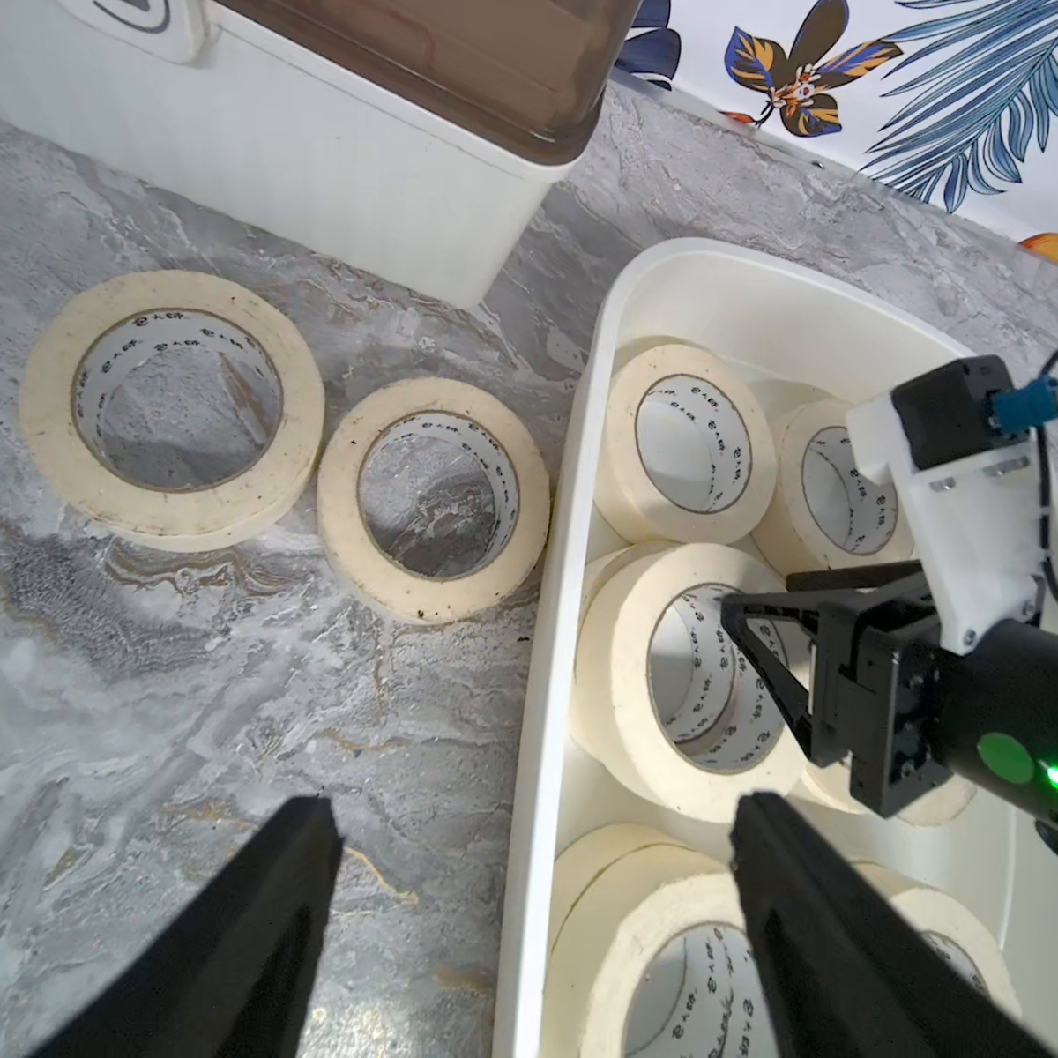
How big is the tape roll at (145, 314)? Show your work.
Real size ≈ 11.4 cm
Edges: (100, 522), (249, 292)
Apparent size = √((249 - 100)² + (522 - 292)²) = 274 px
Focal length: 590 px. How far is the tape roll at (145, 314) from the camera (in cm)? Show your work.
Distance from the camera = focal length × real size / apparent size = 590 × 11.4 / 274 = 24.5 cm
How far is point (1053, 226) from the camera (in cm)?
59.9
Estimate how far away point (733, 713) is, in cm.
31.1
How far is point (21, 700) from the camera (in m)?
0.24
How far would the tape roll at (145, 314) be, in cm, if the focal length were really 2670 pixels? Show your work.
Distance from the camera = focal length × real size / apparent size = 2670 × 11.4 / 274 = 111.1 cm
